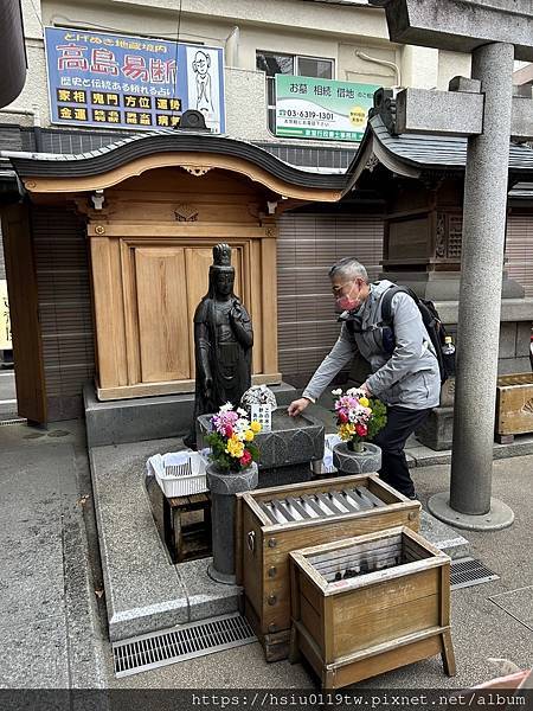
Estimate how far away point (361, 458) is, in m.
3.631
